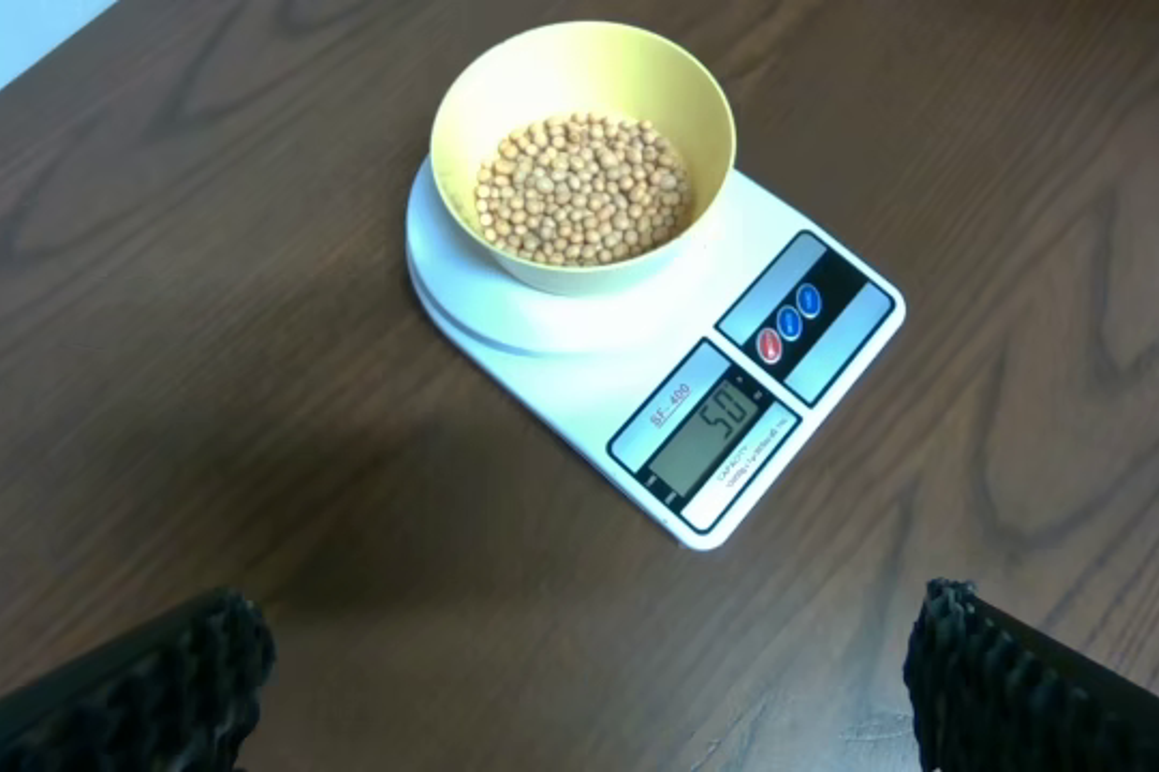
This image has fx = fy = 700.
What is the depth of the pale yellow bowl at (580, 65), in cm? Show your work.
Real size ≈ 11.6 cm
Edge pixels: (455, 82), (701, 219)
Size in the image = √((701 - 455)² + (219 - 82)²) = 282 px
Distance from the camera = focal length × real size / size in the image = 700 × 11.6 / 282 = 28.8 cm
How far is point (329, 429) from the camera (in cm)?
32.1
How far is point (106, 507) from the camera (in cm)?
31.3
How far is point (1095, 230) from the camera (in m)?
0.339
